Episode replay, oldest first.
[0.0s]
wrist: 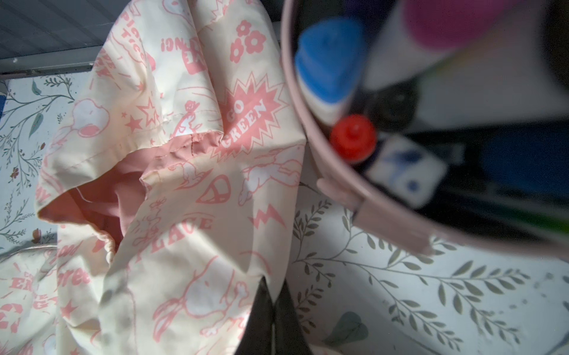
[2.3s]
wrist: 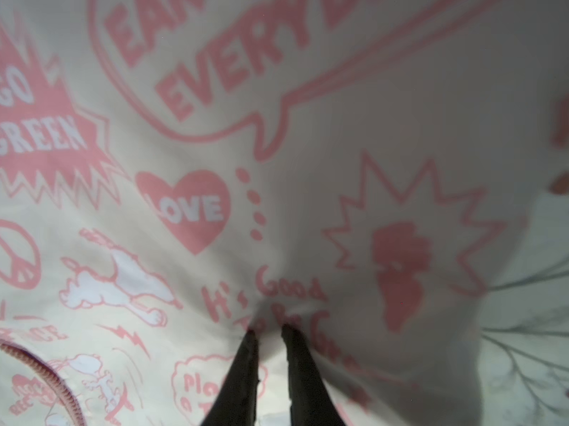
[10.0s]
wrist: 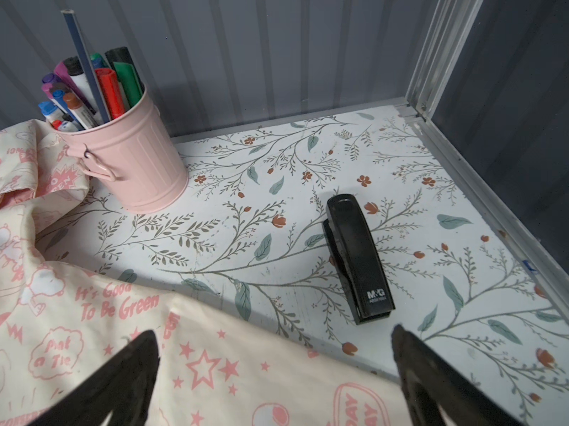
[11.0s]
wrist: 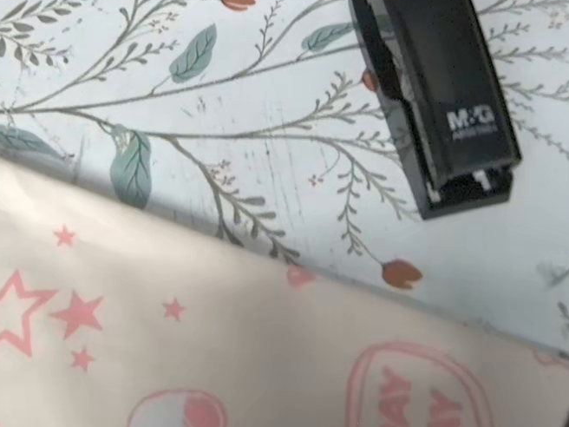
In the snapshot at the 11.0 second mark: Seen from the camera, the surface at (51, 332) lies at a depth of 17.8 centimetres.
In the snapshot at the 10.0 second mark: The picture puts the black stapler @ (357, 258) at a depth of 20.3 centimetres.
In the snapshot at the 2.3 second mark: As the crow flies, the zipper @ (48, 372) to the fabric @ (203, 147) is 16.8 centimetres.
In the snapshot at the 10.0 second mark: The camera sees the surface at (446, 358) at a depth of 19.2 centimetres.
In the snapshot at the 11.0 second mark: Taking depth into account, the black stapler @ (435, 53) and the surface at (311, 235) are 6.9 centimetres apart.
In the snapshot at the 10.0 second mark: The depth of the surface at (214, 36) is 29.8 centimetres.
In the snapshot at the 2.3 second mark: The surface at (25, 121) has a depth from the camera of 7.6 centimetres.
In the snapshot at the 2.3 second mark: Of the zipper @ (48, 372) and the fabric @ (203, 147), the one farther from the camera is the zipper.
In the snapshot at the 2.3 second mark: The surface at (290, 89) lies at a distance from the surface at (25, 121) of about 8.8 centimetres.
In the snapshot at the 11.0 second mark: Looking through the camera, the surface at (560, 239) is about 18.8 centimetres away.
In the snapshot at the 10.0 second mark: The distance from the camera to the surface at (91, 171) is 24.4 centimetres.
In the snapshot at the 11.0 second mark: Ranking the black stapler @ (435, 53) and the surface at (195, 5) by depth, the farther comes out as the surface at (195, 5).
